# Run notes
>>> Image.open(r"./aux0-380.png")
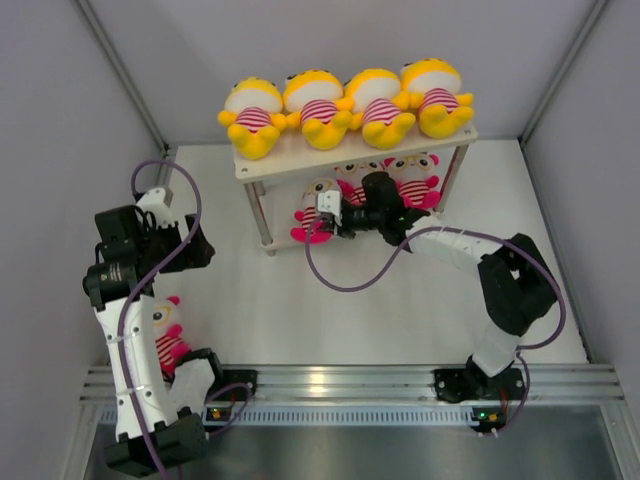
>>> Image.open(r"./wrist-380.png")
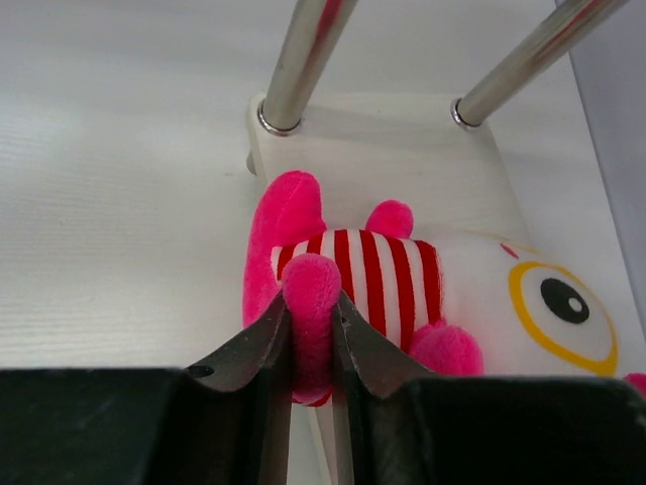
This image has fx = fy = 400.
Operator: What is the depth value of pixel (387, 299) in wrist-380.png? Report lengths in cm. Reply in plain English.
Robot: Measured from the camera, pixel (387, 299) in wrist-380.png is 16.8 centimeters away.
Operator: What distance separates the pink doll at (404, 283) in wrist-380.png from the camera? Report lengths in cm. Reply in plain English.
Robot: The distance between the lens and the pink doll at (404, 283) in wrist-380.png is 17.2 centimeters.
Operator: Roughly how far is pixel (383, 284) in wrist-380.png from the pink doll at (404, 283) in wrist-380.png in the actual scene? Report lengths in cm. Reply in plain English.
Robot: The real-world distance between pixel (383, 284) in wrist-380.png and the pink doll at (404, 283) in wrist-380.png is approximately 1.0 centimeters.
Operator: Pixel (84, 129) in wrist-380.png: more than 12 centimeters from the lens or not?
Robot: Yes
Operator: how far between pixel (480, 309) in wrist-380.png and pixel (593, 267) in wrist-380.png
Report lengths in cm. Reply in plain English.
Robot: distance from pixel (480, 309) in wrist-380.png to pixel (593, 267) in wrist-380.png is roughly 31.7 centimeters
